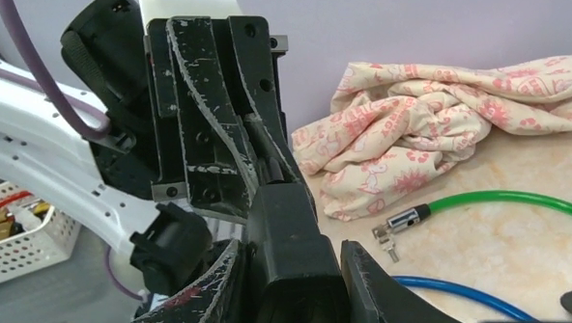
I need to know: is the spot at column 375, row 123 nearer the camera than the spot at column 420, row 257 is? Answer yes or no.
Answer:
No.
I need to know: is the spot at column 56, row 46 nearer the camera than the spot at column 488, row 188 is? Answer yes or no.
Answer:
No.
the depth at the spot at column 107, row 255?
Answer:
Roughly 704 mm.
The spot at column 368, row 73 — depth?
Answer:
Roughly 652 mm.
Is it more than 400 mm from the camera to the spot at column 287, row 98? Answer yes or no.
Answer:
Yes.
